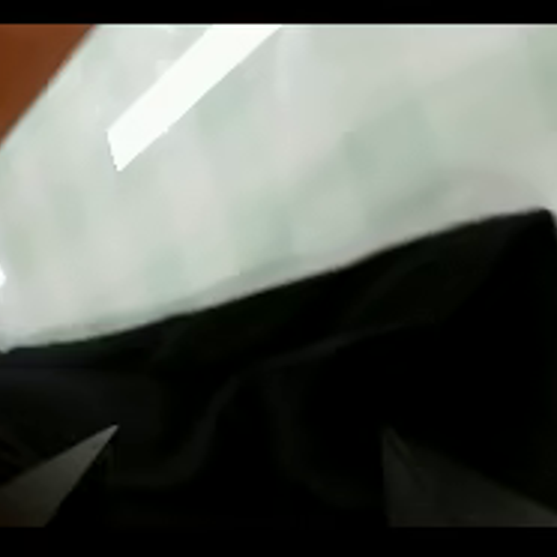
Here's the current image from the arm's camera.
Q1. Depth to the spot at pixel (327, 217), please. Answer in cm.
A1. 30.5cm

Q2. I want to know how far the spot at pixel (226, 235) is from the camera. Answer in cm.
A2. 35.4cm

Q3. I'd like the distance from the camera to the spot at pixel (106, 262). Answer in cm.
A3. 42.8cm

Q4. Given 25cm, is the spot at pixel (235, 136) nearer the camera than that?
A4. no

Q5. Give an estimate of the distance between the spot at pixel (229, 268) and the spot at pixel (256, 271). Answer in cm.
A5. 2.1cm

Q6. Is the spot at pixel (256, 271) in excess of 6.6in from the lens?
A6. yes

